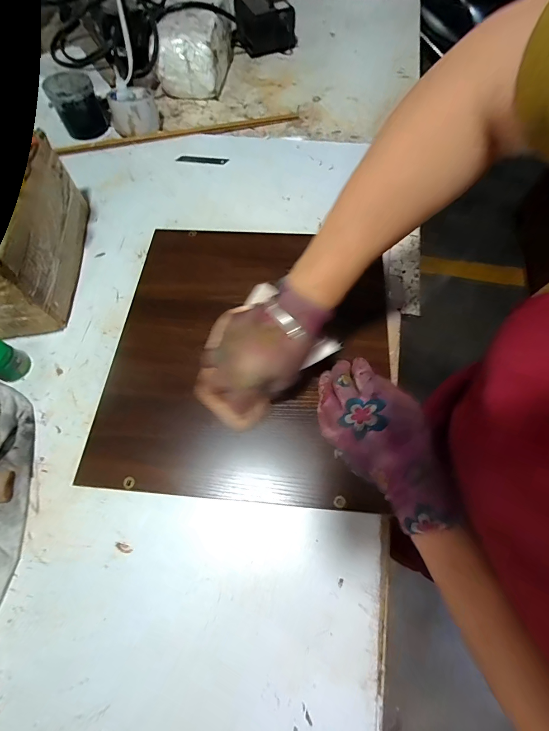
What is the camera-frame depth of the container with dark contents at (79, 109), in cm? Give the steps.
Edges: (58, 72), (97, 138)
Actual size parallel to the image plane ≈ 14.3 cm
Apparent size = √((97 - 58)² + (138 - 72)²) = 77 px
Focal length ≈ 320 px
Depth = focal length × actual size / apparent size = 320 × 14.3 / 77 = 59.4 cm
